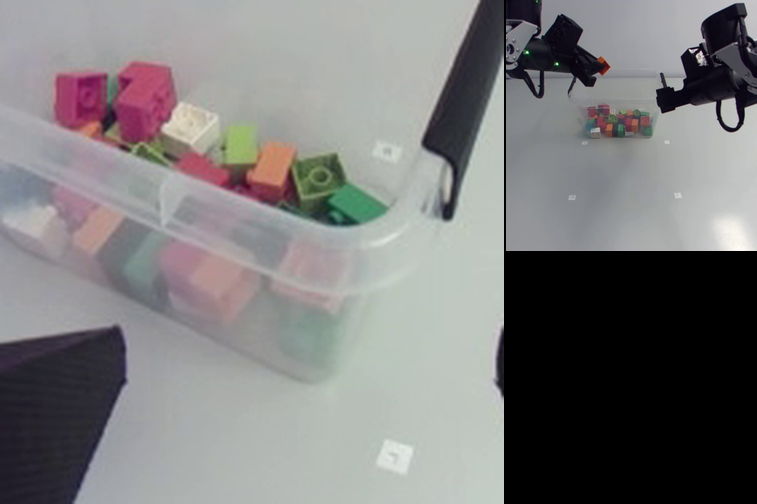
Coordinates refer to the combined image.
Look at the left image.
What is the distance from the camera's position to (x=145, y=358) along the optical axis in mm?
336

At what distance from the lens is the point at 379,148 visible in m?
0.35

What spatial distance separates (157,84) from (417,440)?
0.842 ft

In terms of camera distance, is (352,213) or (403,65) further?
(352,213)

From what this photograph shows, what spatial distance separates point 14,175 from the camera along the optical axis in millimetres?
265

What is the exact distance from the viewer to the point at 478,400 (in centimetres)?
30.4

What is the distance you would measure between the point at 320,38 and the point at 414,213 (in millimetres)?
188

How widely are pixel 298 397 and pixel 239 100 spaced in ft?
0.62

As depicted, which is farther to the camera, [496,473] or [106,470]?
[106,470]

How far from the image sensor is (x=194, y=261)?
0.784ft

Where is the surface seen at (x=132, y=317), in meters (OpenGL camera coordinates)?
(-0.070, -0.039, -0.350)

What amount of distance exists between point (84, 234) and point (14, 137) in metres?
0.10

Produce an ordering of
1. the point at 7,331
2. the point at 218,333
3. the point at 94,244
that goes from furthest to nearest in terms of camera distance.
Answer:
the point at 7,331 > the point at 218,333 > the point at 94,244

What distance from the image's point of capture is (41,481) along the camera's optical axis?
0.08 metres

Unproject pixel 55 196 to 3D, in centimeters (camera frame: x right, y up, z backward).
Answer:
(-8.8, 2.3, -26.1)

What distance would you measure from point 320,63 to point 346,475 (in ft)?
0.73

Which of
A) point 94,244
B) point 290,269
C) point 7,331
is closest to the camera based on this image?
point 290,269

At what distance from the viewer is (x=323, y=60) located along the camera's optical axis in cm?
32.6

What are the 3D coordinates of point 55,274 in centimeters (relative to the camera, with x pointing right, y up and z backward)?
(-12.4, -1.6, -37.1)

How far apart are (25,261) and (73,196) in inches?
6.00

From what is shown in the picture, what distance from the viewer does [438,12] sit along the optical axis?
0.884 ft

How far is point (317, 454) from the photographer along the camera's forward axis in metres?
0.30

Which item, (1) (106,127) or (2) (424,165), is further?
(1) (106,127)
